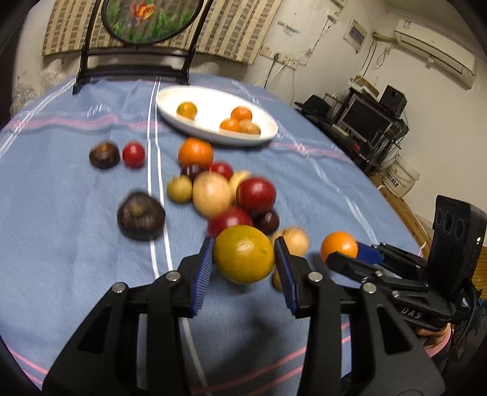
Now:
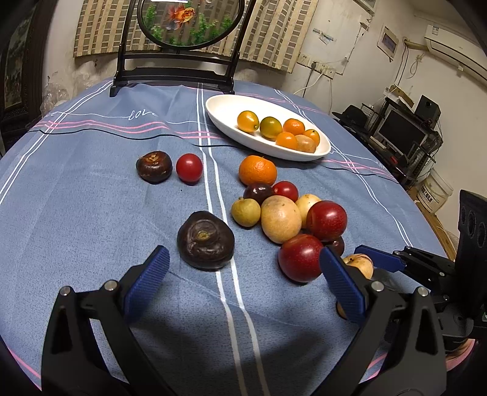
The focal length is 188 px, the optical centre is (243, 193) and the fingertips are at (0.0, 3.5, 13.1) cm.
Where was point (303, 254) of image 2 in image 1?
[225, 223]
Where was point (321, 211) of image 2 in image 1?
[247, 184]
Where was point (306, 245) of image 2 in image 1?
[230, 216]
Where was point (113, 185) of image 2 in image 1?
[69, 173]
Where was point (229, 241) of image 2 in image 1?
[158, 214]
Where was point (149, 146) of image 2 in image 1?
[103, 137]
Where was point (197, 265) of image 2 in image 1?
[133, 236]
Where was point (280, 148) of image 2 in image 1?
[222, 133]
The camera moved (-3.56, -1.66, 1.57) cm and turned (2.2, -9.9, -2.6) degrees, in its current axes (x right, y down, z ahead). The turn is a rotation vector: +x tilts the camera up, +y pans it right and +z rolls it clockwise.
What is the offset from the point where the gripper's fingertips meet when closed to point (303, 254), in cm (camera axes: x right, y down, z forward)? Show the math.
In image 1: (225, 223)
Lens distortion: too large to triangulate
Depth ≈ 13.1 cm
Right of the camera ≈ 4.5 cm
Down from the camera ≈ 4.6 cm
From the fingertips = (right, down, depth) - fingertips = (4.5, 4.6, 13.1) - (0.0, 3.5, 13.1) = (4.5, 1.1, 0.0) cm
Would the fingertips close on that exact spot? maybe
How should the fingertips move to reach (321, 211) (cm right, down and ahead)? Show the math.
In image 1: (247, 184)
Lens distortion: too large to triangulate
Depth ≈ 15.0 cm
Right of the camera ≈ 6.7 cm
Down from the camera ≈ 1.6 cm
From the fingertips = (right, down, depth) - fingertips = (6.7, 1.6, 15.0) - (0.0, 3.5, 13.1) = (6.7, -1.9, 1.9) cm
Would the fingertips close on that exact spot? no
